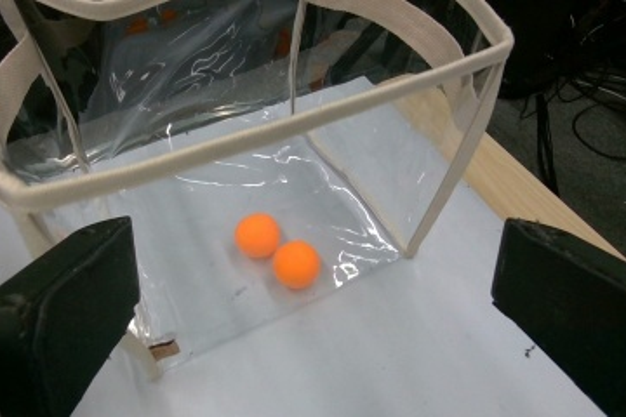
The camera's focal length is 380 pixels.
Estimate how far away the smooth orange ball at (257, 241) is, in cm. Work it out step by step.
True size ≈ 3.9 cm
Opposite edges: (257, 214), (257, 258)
Apparent size = 258 − 214 = 44 px
Depth = focal length × true size ÷ apparent size = 380 × 3.9 ÷ 44 = 33.7 cm
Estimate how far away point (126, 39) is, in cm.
24.6
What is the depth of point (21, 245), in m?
0.35
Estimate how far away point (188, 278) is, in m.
0.34
